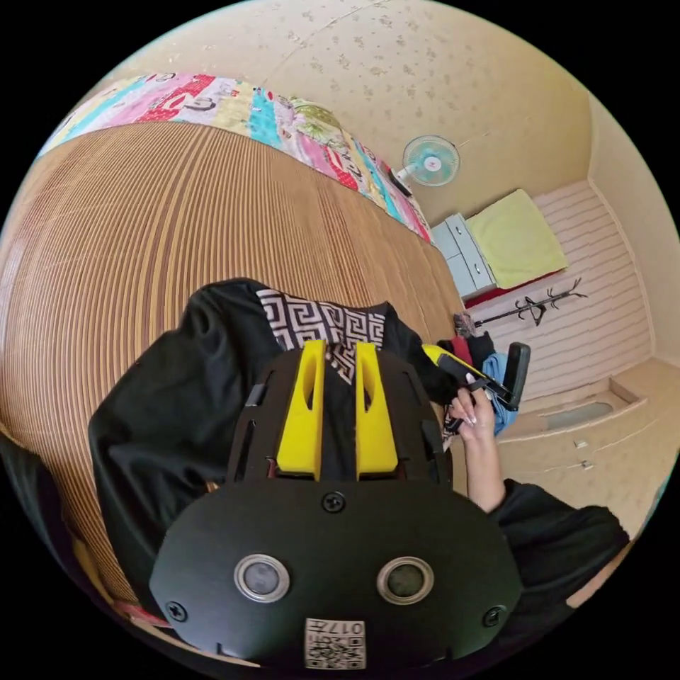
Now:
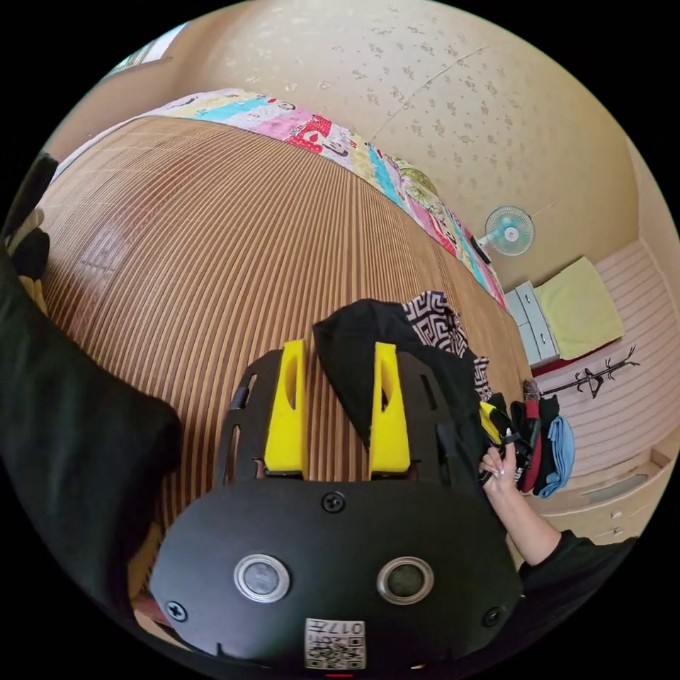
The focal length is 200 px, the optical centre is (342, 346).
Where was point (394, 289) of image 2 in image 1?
[227, 261]
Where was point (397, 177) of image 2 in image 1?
[289, 116]
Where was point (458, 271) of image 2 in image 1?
[357, 208]
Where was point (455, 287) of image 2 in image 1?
[347, 225]
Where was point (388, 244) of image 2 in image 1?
[231, 201]
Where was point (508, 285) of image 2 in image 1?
[435, 218]
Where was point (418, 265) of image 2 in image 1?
[281, 214]
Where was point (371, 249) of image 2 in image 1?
[197, 219]
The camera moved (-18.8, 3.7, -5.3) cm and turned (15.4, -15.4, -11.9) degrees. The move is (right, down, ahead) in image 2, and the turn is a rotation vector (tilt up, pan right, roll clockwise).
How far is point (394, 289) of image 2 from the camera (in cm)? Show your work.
Same point in image 1: (227, 261)
Lens distortion: too large to triangulate
Estimated depth ≈ 39.6 cm
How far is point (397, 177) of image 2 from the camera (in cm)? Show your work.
Same point in image 1: (289, 116)
Lens distortion: too large to triangulate
Estimated depth ≈ 94.6 cm
